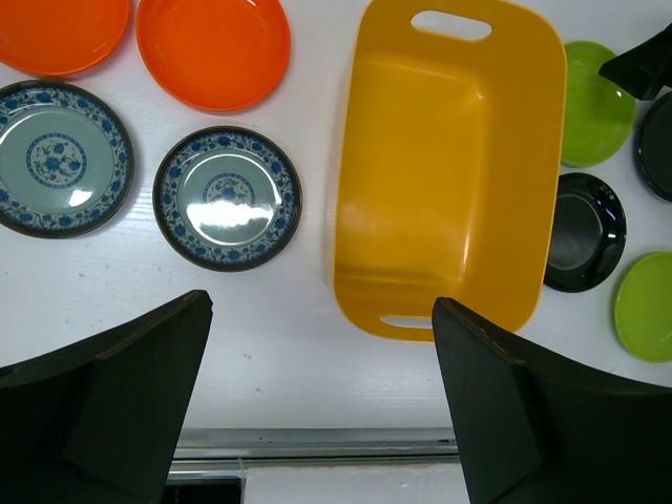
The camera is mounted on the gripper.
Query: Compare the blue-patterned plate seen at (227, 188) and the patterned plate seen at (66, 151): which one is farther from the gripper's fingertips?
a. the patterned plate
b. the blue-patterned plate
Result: a
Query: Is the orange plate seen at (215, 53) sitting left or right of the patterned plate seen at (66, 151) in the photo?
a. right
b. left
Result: a
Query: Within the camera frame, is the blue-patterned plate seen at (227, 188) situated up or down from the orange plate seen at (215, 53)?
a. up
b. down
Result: b
